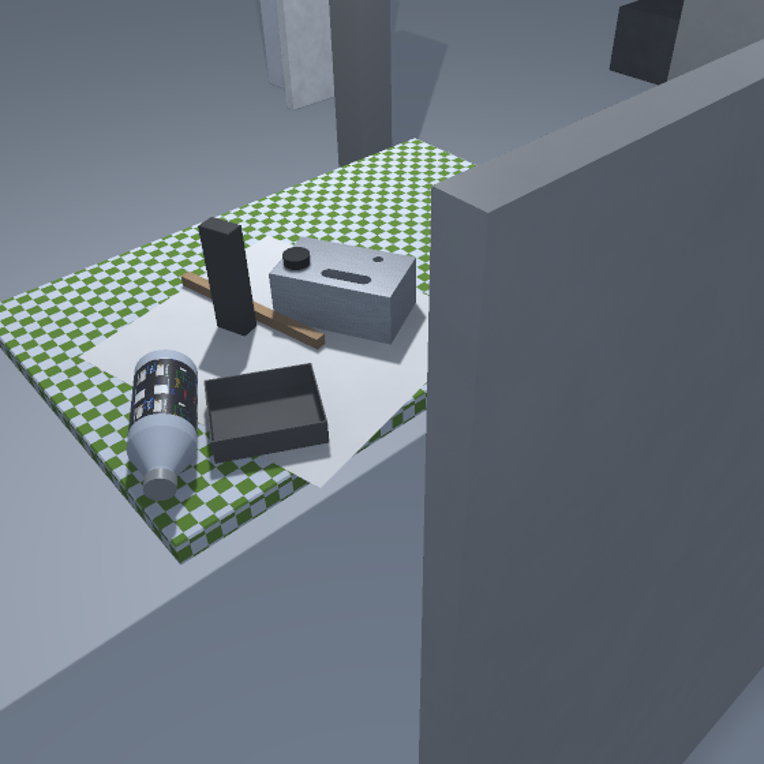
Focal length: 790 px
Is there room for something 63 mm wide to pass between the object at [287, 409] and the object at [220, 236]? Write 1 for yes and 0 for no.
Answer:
1
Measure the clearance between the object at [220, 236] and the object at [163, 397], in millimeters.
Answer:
107 mm
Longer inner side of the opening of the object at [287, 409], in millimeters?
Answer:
114 mm
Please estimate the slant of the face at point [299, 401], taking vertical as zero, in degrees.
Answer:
90 deg
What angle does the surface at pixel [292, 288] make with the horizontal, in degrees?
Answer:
90 deg
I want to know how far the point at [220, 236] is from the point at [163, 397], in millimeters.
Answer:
204 mm
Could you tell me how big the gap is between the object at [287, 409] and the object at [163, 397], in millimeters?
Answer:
6 mm
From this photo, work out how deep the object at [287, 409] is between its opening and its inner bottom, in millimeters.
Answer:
29 mm
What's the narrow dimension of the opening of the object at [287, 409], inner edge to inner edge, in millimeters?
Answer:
94 mm
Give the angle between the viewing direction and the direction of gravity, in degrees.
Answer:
49 deg
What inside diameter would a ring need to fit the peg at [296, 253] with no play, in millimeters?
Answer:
33 mm
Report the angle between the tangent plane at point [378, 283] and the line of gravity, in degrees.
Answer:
89 deg
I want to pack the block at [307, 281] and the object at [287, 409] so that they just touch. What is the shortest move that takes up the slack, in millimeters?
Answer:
95 mm
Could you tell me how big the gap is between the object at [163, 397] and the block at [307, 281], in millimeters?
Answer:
152 mm
